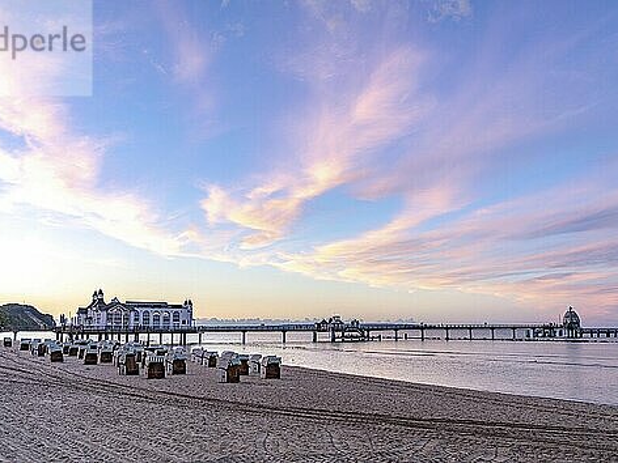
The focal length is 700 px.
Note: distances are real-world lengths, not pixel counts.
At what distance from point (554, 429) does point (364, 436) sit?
411cm

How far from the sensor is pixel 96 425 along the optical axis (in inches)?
466

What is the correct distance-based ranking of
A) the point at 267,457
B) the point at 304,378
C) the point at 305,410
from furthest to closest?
the point at 304,378 → the point at 305,410 → the point at 267,457

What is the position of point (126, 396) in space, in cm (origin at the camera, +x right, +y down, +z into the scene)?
(-440, 399, 1673)

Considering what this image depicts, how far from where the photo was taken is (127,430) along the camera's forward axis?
11306mm

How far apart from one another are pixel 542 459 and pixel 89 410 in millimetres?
8704

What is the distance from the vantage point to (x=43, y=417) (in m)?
12.6

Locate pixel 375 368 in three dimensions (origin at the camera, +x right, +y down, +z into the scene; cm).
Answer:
(387, 803, 4116)

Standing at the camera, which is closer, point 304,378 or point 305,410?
point 305,410

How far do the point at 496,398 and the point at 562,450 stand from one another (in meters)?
9.88

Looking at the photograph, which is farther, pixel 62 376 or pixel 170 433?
pixel 62 376

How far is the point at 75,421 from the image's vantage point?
12.2m

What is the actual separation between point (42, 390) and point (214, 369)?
37.4 ft

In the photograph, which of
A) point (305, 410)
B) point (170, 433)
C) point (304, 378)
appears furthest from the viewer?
point (304, 378)

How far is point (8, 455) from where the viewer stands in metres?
8.92

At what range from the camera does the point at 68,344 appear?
120 ft

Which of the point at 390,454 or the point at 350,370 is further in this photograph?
the point at 350,370

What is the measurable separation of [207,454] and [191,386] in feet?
36.6

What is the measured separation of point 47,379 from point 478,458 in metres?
15.5

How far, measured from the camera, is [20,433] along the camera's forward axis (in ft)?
35.2

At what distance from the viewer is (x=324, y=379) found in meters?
25.6

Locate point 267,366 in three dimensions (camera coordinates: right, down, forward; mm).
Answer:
(-1451, 4760, 24529)

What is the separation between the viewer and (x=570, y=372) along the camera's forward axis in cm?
3971
